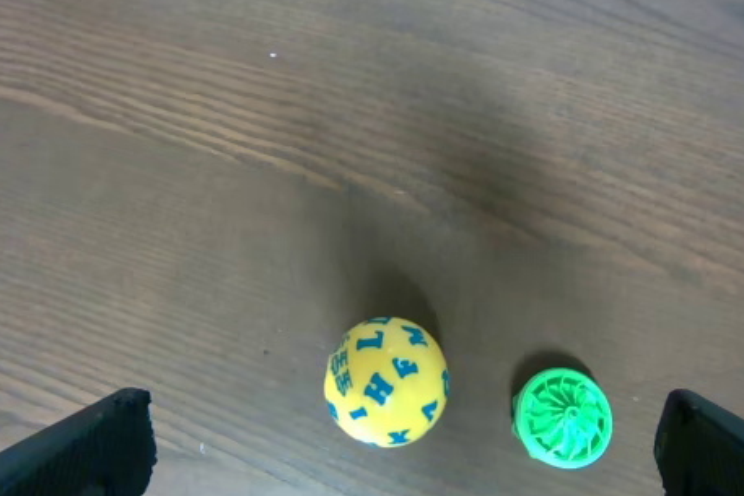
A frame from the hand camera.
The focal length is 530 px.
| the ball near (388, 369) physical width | 2.4 inches |
